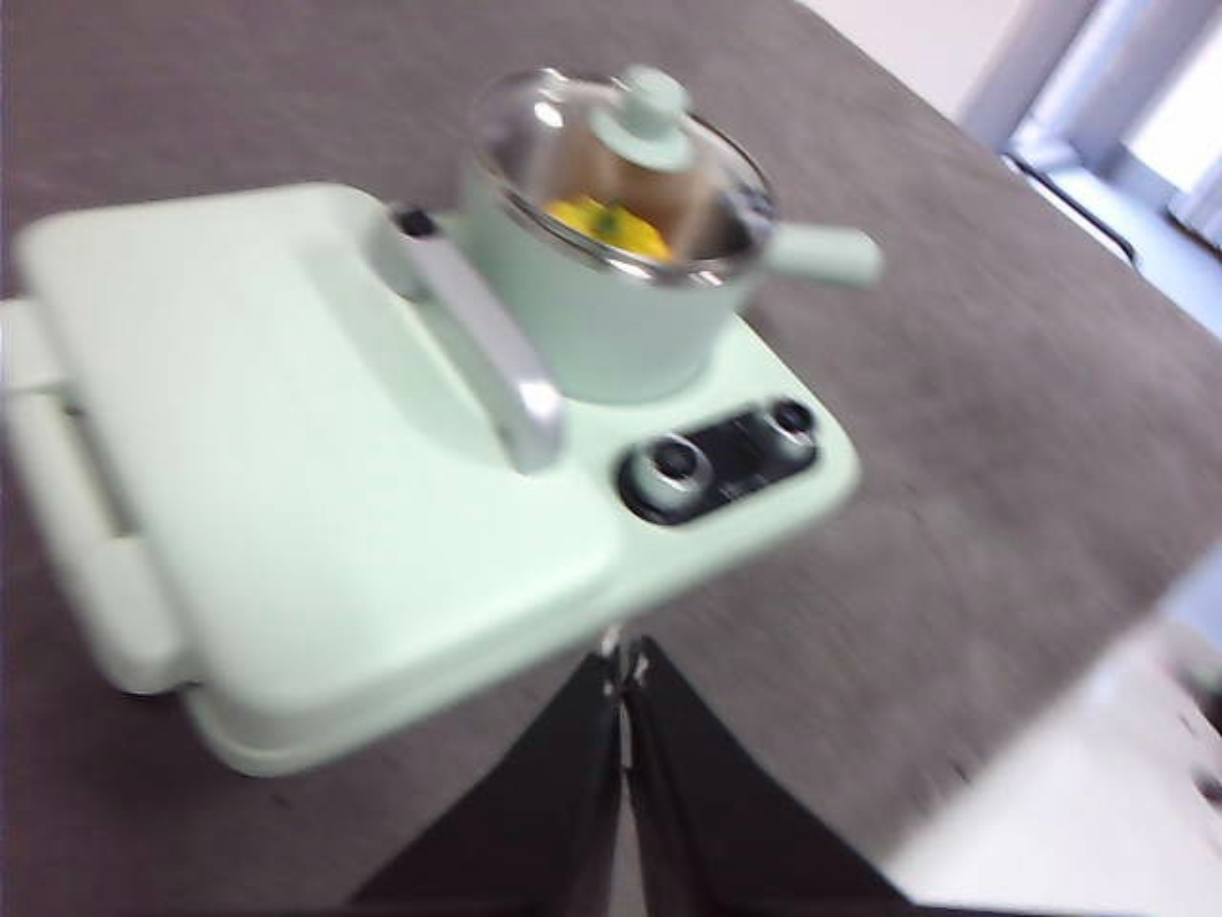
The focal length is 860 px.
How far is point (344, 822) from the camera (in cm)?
33.9
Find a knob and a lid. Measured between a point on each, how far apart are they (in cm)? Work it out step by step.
Knob: pixel (669, 469), depth ≈ 41.3 cm
Lid: pixel (604, 161), depth ≈ 42.3 cm
Difference across the image ≈ 15.3 cm
Depth difference = 42.3 - 41.3 = 1.0 cm
Straight-line distance = √(difference across the image² + depth difference²) = √(15.3² + 1.0²) = 15.3 cm
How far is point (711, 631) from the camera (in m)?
0.447
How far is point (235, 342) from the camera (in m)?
0.358
